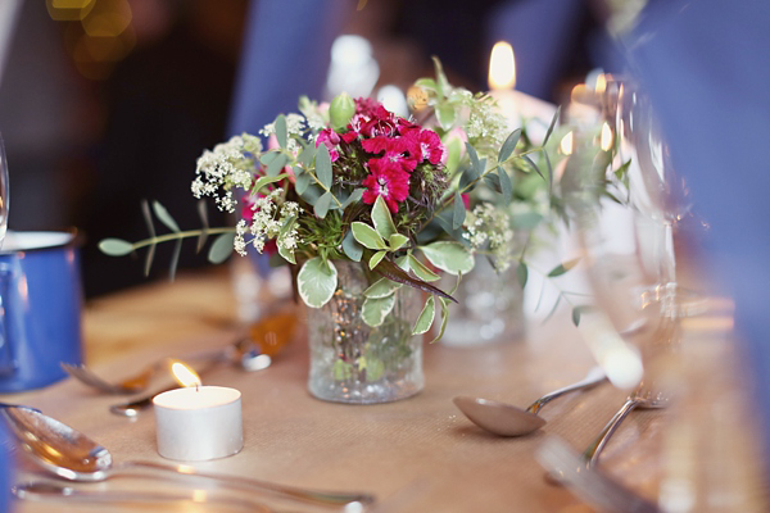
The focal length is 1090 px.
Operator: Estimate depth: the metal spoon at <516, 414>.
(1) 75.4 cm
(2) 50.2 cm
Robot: (2) 50.2 cm
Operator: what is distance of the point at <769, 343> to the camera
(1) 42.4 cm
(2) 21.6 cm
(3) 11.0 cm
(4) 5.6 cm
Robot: (1) 42.4 cm
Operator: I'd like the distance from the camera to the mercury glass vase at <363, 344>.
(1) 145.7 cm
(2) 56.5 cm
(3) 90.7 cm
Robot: (2) 56.5 cm
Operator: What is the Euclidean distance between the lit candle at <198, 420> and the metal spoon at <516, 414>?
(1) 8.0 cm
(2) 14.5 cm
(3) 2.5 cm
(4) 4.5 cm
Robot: (2) 14.5 cm
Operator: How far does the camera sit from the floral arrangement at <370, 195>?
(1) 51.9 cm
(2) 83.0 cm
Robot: (1) 51.9 cm
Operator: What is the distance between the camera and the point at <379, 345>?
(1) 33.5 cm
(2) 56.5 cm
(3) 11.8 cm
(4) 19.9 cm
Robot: (2) 56.5 cm
